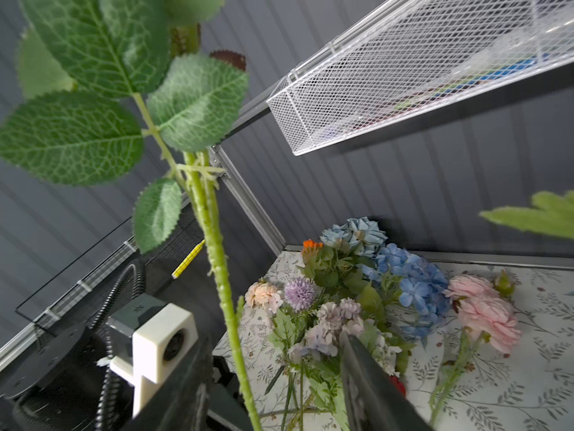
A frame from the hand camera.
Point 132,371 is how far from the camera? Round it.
15 cm.

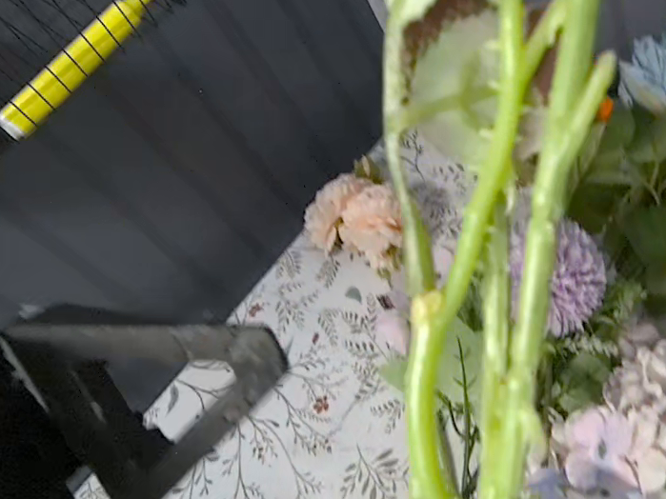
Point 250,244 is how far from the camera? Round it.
72 cm.

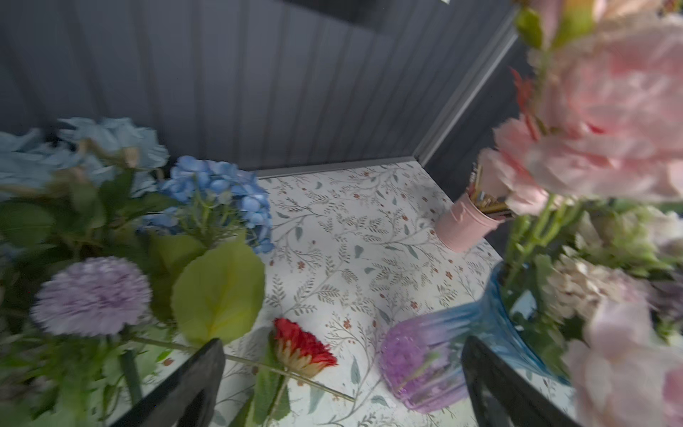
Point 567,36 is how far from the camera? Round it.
10 cm.

